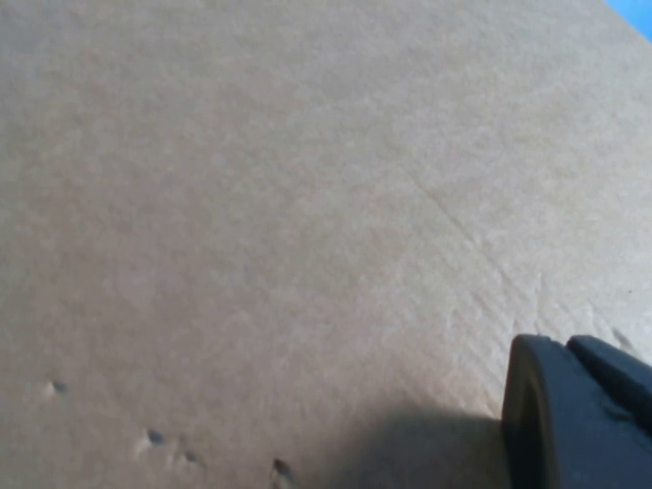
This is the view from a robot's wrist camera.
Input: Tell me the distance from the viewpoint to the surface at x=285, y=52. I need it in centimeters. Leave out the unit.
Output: 16.6
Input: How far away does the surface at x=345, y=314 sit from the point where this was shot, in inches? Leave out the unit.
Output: 4.9
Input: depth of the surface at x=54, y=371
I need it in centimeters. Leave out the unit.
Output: 10.1
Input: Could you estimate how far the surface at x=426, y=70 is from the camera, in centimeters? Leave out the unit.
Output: 18.3
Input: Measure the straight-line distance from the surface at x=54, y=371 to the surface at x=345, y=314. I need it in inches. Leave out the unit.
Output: 2.1
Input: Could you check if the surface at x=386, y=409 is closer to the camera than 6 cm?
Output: no
